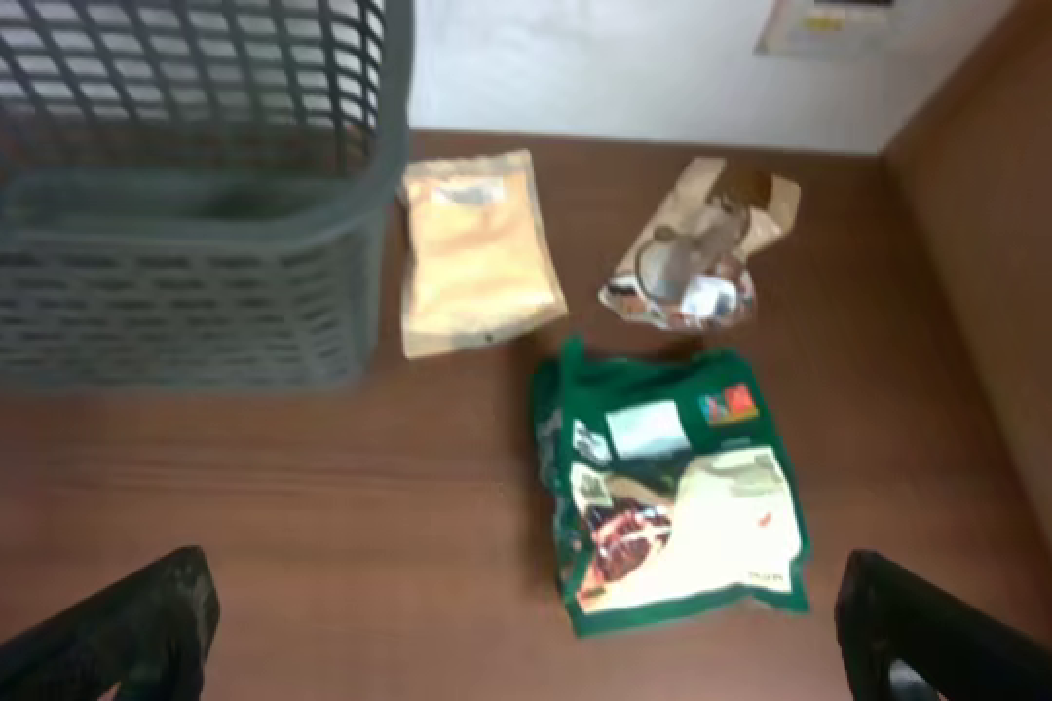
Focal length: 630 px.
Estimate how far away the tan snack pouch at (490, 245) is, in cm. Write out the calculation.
Actual size ≈ 13.8 cm
Endpoints: (411, 261), (545, 235)
Size in the image = sqrt((545 - 411)^2 + (261 - 235)^2) = 136 px
Depth = focal length * actual size / size in the image = 630 * 13.8 / 136 = 63.9 cm
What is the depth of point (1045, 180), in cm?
59.5
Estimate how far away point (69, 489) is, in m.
0.494
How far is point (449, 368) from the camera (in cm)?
58.2
